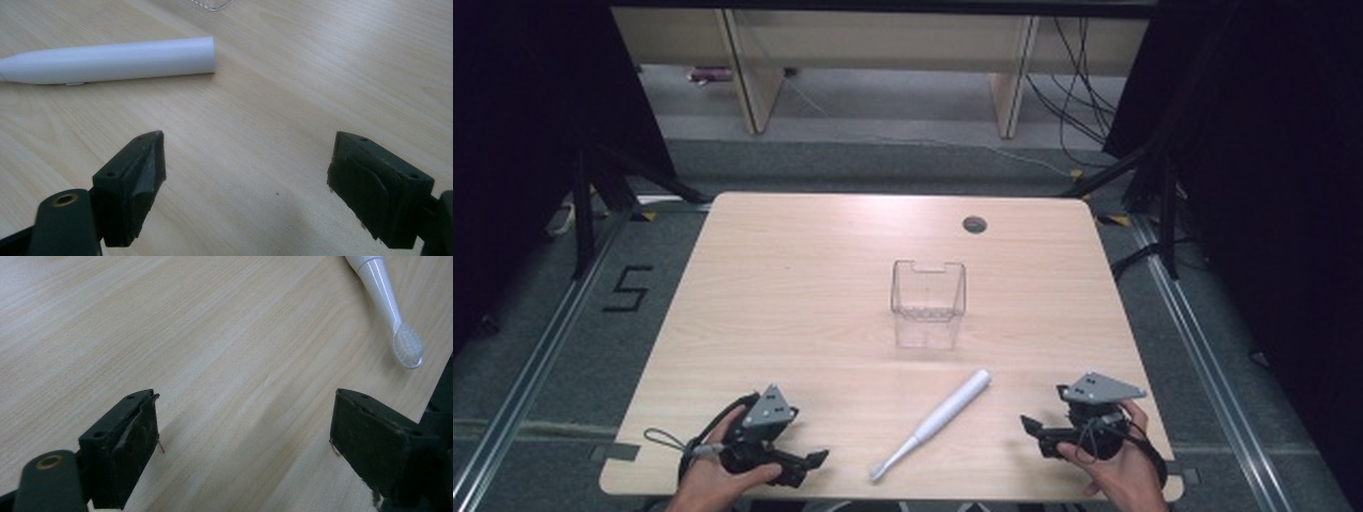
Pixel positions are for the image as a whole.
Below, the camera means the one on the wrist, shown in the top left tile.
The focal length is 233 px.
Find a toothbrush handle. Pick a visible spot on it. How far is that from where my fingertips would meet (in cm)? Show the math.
Where the fingertips would meet: pixel (244, 145), depth ≈ 11.2 cm
Toothbrush handle: pixel (112, 60), depth ≈ 16.2 cm
Ahead = object depth - fingertip depth = 16.2 - 11.2 = 5.0 cm
Right of the fingertips ≈ -8.8 cm
Down from the fingertips ≈ -5.7 cm
Straight-line distance = sqrt(ahead^2 + right^2 + down^2) = sqrt(5.0^2 + (-8.8)^2 + (-5.7)^2) = 11.6 cm
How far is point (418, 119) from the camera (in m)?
0.160
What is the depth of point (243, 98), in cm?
16.9
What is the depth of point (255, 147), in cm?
15.1
